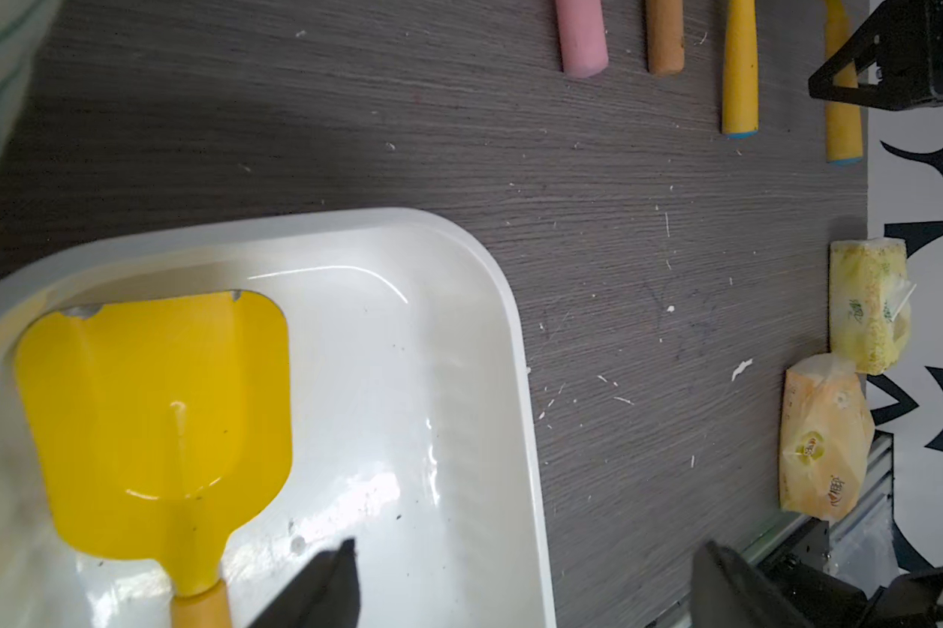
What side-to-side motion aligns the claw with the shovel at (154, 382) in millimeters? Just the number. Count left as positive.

106

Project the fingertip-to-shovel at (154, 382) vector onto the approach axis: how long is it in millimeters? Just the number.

60

